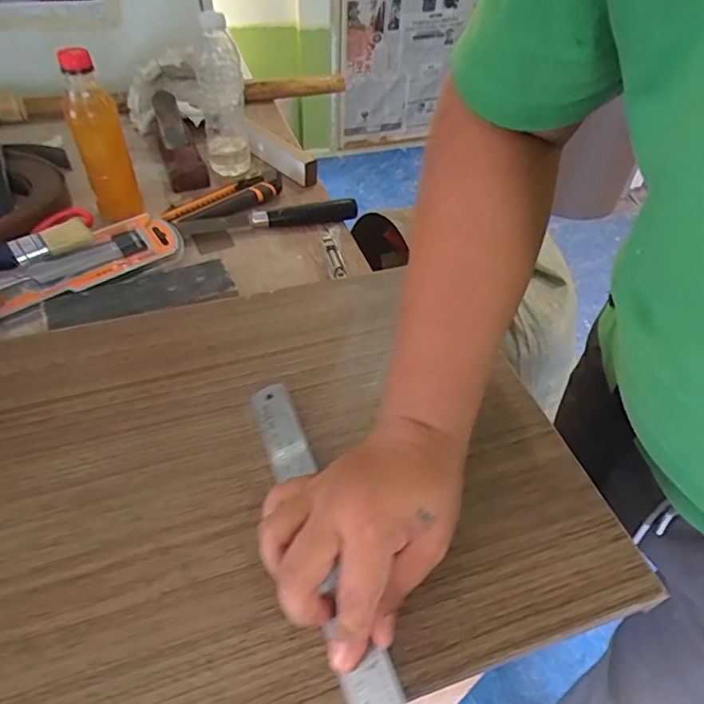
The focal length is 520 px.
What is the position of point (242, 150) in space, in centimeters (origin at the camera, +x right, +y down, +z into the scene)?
(-14.9, -27.3, 70.5)

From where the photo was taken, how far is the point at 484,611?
12.38 inches

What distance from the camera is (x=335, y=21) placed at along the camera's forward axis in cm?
196.8

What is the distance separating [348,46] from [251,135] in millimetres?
1641

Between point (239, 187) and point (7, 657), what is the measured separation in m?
0.52

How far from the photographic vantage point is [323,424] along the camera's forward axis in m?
0.40

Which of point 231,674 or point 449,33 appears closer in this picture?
point 231,674

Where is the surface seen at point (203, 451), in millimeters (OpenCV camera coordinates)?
(-109, 73, 379)

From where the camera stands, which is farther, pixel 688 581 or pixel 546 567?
pixel 688 581

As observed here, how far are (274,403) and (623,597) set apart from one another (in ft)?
0.88

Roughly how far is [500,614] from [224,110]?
0.65 metres

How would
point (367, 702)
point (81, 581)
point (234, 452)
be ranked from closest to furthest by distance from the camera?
point (367, 702) → point (81, 581) → point (234, 452)

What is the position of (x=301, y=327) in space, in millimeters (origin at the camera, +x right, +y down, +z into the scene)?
(-45, -22, 465)

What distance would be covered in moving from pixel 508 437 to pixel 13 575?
13.54 inches

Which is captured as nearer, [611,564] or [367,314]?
[611,564]

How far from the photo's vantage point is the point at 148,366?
0.43 metres

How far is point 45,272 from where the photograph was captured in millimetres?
508

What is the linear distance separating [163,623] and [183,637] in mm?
15

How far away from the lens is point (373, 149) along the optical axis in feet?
8.04

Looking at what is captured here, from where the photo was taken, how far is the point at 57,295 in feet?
1.67

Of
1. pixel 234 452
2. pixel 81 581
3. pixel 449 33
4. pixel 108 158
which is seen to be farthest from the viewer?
pixel 449 33

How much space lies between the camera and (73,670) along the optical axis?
28.5 centimetres

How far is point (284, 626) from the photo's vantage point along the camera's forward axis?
30.4 cm
